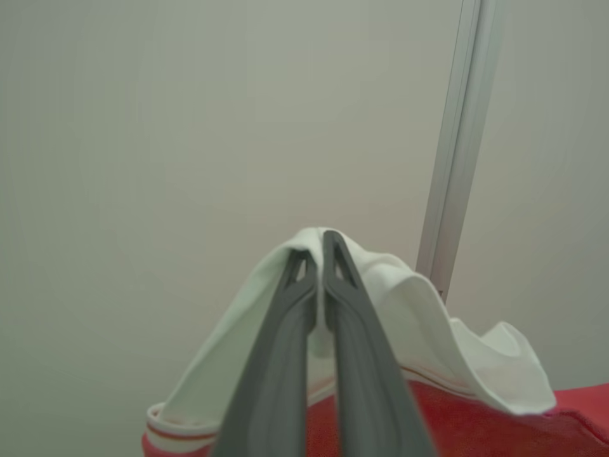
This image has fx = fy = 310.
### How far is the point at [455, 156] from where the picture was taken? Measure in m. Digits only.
0.427

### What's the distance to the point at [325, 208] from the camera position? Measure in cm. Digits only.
42.2

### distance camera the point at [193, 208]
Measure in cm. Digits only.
40.6

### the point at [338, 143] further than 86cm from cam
nope

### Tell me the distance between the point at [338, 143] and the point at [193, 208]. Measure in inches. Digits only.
8.0

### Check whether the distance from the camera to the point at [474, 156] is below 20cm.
nope

